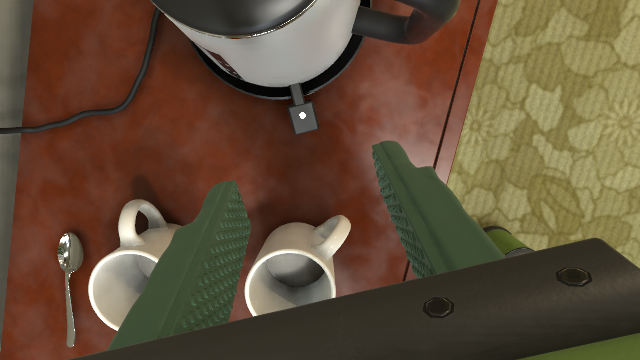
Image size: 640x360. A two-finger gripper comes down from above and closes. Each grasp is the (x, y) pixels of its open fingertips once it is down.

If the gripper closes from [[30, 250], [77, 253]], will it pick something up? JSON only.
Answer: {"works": false, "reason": "slips"}

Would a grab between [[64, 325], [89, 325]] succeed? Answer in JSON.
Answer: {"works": false, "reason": "slips"}

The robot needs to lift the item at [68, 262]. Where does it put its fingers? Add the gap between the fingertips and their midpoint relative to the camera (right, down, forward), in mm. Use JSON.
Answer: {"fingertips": [[60, 280], [85, 281]], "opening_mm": 28, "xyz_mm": [-273, 112, 477]}

